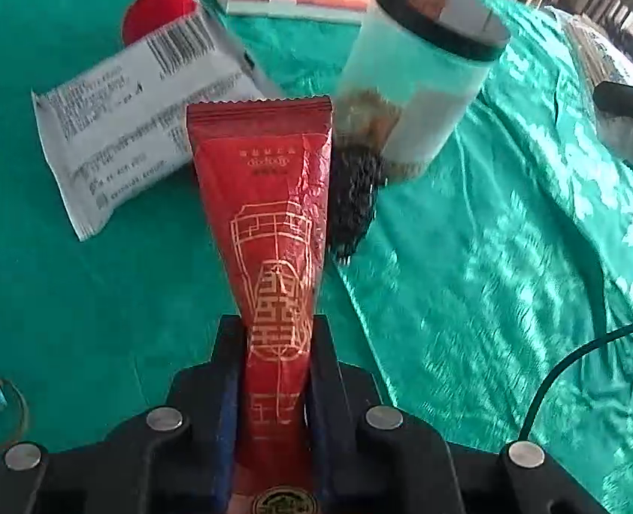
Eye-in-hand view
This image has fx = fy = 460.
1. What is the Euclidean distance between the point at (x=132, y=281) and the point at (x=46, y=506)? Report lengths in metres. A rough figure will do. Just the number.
0.16
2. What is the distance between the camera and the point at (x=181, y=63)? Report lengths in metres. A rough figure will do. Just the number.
0.21
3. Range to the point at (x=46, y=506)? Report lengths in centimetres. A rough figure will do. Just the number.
6
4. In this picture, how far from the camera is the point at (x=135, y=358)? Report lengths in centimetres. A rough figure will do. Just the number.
19
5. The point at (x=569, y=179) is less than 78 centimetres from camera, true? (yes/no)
yes
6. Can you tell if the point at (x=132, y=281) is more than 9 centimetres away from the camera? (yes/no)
yes
